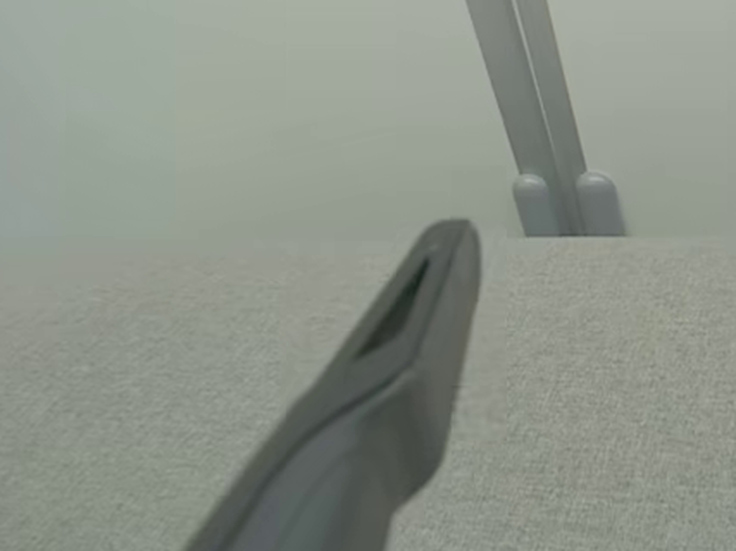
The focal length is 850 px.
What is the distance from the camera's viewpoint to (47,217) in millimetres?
1256

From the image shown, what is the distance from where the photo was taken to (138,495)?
1.448ft

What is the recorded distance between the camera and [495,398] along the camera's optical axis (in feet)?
1.320

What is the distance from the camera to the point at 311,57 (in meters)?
0.888

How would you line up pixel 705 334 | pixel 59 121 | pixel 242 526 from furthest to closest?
pixel 59 121
pixel 705 334
pixel 242 526

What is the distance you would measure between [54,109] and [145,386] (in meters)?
0.696

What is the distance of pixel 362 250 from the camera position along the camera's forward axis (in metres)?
0.586

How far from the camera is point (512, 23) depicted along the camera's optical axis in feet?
2.477

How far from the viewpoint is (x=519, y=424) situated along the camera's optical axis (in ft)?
1.257

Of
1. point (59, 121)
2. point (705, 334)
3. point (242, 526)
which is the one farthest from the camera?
point (59, 121)

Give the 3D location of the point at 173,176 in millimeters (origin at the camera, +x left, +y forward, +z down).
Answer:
(220, 1092, -120)

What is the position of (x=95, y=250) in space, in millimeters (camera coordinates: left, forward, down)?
(202, 738, -22)

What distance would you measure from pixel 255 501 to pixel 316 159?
2.975 feet

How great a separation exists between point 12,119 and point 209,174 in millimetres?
268

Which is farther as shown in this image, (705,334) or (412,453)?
(705,334)

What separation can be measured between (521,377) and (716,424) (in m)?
0.099

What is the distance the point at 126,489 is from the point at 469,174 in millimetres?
524

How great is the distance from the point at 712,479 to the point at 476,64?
0.557 meters

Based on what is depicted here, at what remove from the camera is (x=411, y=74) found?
0.843 m

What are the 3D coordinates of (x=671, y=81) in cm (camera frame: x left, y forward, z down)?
(-26.2, 70.7, -17.0)

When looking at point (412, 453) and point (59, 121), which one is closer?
point (412, 453)

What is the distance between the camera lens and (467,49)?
2.605 ft
